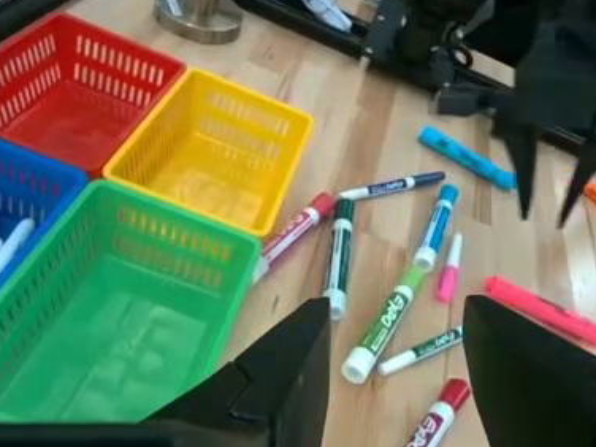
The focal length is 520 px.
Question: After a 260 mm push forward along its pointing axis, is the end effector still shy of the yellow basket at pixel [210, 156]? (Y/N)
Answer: Y

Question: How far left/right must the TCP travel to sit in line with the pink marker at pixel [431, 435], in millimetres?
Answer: right by 39 mm

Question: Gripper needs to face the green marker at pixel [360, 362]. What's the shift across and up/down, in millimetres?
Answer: left by 7 mm / down by 147 mm

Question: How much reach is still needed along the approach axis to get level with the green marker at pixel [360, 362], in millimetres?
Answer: around 203 mm

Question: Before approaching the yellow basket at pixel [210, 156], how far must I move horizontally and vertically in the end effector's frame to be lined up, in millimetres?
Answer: left by 138 mm / down by 34 mm

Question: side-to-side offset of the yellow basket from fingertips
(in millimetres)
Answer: left by 138 mm

